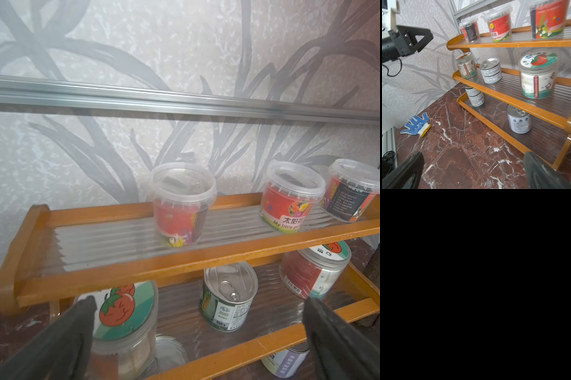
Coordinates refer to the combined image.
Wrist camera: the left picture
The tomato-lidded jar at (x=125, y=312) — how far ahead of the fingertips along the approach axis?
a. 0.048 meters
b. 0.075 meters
b.
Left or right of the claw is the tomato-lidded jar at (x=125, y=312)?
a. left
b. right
a.
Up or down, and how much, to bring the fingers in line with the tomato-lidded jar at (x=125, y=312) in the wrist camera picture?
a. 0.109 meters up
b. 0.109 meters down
b.
